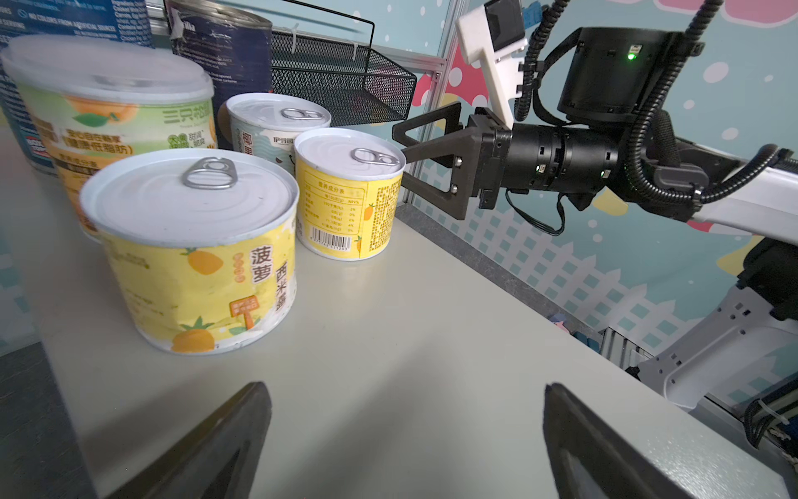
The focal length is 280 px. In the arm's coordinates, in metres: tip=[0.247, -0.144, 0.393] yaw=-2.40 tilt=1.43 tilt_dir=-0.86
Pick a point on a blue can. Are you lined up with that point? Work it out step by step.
Blue can: at (114, 19)
Spot straight below the gripper: (383, 450)
Gap right in the image ≈ -0.188 m
Gap up in the image ≈ 0.159 m
Image right, in the arm's axes = (cos(yaw), sin(yaw)) = (cos(-2.40), sin(-2.40)) = (-0.737, -0.675)
Image up, in the arm's axes = (-sin(yaw), cos(yaw)) = (0.675, -0.737)
Move = gap right · image right + gap up · image up = -0.188 · (-0.737, -0.675) + 0.159 · (0.675, -0.737) = (0.246, 0.010) m
New position = tip + move = (0.247, -0.144) + (0.246, 0.010) = (0.493, -0.134) m
Distance to move = √(0.246² + 0.010²) = 0.246 m
Lined up (within 0.02 m)? 0.246 ≥ 0.02, so no
